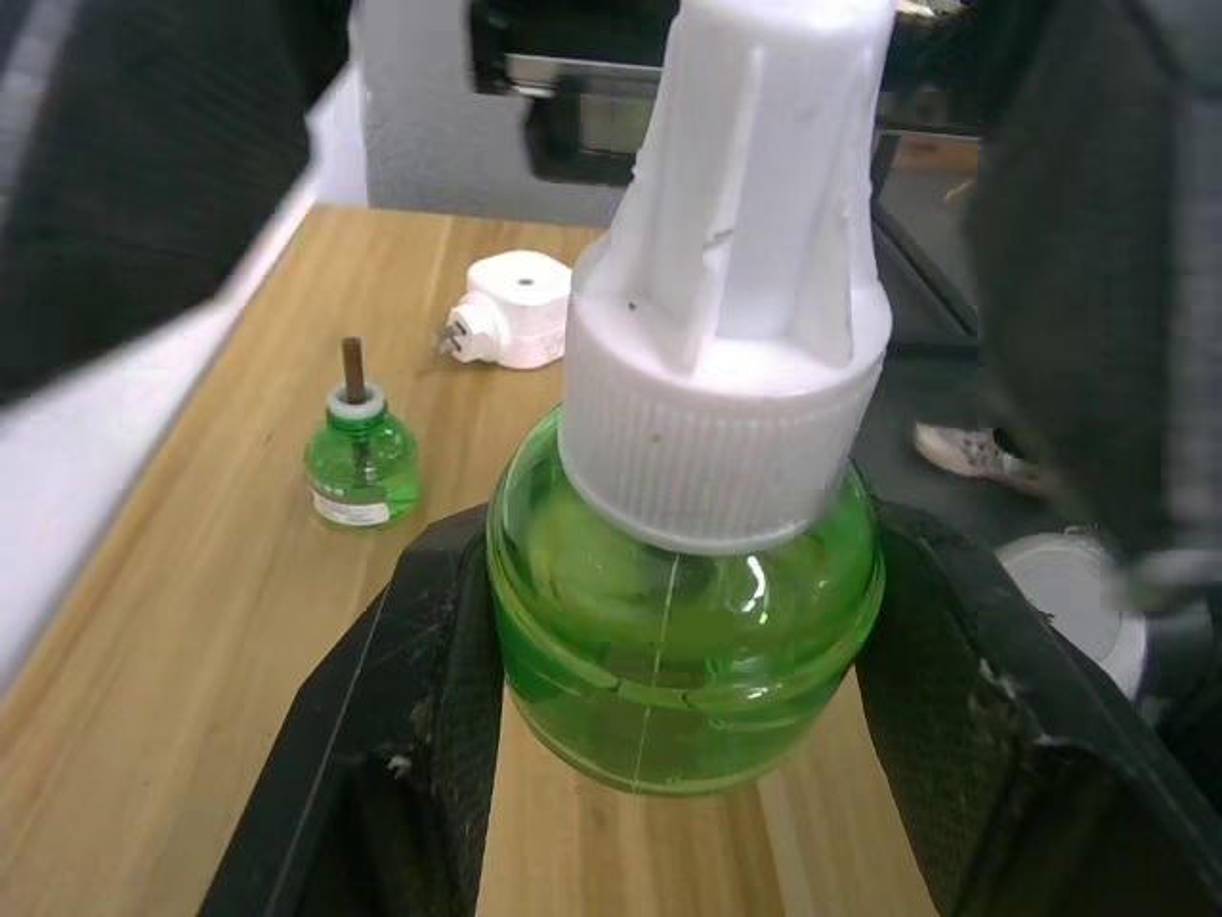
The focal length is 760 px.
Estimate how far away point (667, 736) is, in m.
0.072
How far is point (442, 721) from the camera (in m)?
0.060
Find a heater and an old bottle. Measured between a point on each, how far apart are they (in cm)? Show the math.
Heater: at (516, 308), depth ≈ 37.6 cm
Old bottle: at (359, 461), depth ≈ 28.0 cm
Gap in the image plane ≈ 8.8 cm
Depth gap = 37.6 - 28.0 = 9.6 cm
Straight-line distance = sqrt(gap in the image plane^2 + depth gap^2) = sqrt(8.8^2 + 9.6^2) = 13.0 cm
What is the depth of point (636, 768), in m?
0.077
